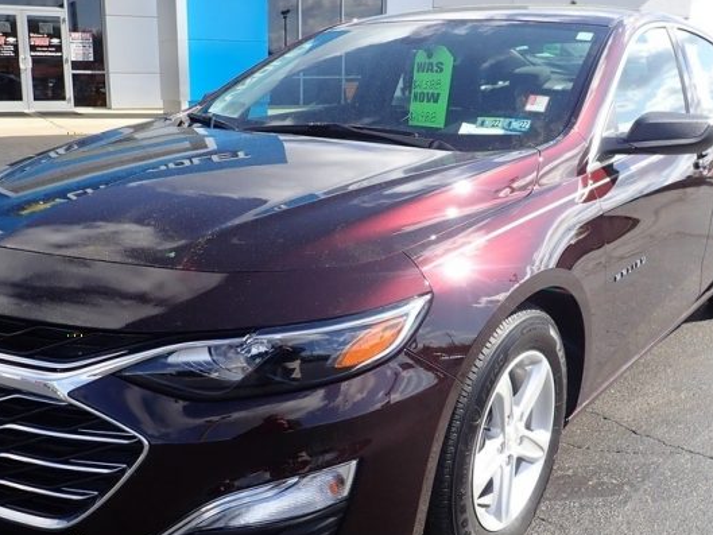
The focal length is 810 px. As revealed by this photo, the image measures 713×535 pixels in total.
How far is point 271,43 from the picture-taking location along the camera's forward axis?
22835 mm

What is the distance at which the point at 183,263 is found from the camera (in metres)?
1.93

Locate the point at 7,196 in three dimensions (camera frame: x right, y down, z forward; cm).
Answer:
(-107, -22, 247)

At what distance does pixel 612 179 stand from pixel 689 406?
137 cm

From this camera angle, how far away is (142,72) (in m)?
21.1

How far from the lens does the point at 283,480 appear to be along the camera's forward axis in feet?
5.93

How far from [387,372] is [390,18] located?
8.35 ft

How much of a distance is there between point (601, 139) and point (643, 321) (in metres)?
0.83

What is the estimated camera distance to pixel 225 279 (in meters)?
1.88

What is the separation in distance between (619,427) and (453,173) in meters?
1.60

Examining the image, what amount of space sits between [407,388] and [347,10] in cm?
2340

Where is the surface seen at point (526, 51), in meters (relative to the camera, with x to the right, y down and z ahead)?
(0.67, -0.85, 3.24)

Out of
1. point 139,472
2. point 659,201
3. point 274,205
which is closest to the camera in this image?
point 139,472

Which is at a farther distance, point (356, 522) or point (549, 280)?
point (549, 280)

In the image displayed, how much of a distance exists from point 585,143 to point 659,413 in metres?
1.44

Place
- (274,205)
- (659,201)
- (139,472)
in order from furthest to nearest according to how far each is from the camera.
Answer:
(659,201)
(274,205)
(139,472)

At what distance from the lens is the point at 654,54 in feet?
11.9

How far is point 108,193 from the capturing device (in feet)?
7.77

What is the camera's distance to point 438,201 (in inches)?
89.8

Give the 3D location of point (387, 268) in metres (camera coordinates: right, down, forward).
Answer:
(0.08, 0.00, 1.98)

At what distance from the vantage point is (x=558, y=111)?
293 centimetres

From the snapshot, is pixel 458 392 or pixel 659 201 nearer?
pixel 458 392

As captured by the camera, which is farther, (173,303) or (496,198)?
(496,198)
